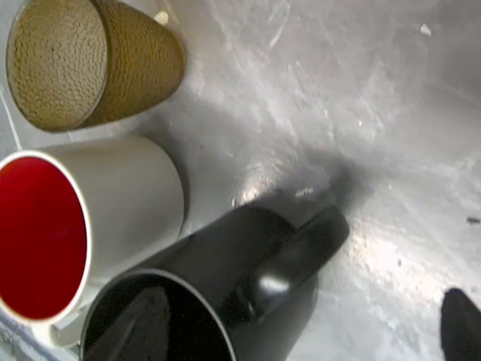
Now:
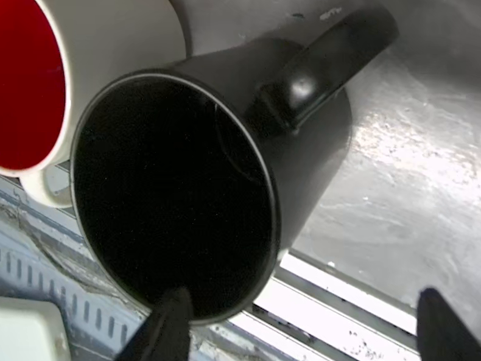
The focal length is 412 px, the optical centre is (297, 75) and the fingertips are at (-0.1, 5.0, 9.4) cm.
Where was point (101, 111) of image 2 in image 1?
[112, 298]
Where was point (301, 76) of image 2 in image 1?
[270, 276]
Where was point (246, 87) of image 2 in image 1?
[225, 280]
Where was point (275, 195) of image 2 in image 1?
out of view
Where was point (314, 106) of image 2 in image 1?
[279, 301]
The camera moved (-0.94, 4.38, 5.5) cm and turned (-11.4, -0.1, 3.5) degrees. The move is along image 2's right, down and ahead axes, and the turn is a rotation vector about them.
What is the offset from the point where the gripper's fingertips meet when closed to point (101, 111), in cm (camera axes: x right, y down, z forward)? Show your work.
Same point in image 1: (112, 298)
Lens distortion: small, but non-square pixels can throw off triangulation
Depth by eye ≈ 13.7 cm
Right of the camera = (x − centre x) × depth ÷ focal length = (101 − 297) × 13.7 ÷ 412 = -6.5 cm
Down from the camera = (y − centre y) × depth ÷ focal length = (111 − 75) × 13.7 ÷ 412 = 1.2 cm
Offset = (right, down, depth) − fingertips = (-6.5, 1.2, 13.7) − (-0.1, 5.0, 9.4) = (-6.4, -3.8, 4.3) cm
Between the fingers? no
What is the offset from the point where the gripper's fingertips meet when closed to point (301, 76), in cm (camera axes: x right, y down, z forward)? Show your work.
Same point in image 1: (270, 276)
Lens distortion: small, but non-square pixels can throw off triangulation
Depth by eye ≈ 12.5 cm
Right of the camera = (x − centre x) × depth ÷ focal length = (301 − 297) × 12.5 ÷ 412 = 0.1 cm
Down from the camera = (y − centre y) × depth ÷ focal length = (76 − 75) × 12.5 ÷ 412 = 0.0 cm
Offset = (right, down, depth) − fingertips = (0.1, 0.0, 12.5) − (-0.1, 5.0, 9.4) = (0.2, -5.0, 3.1) cm
Between the fingers? no
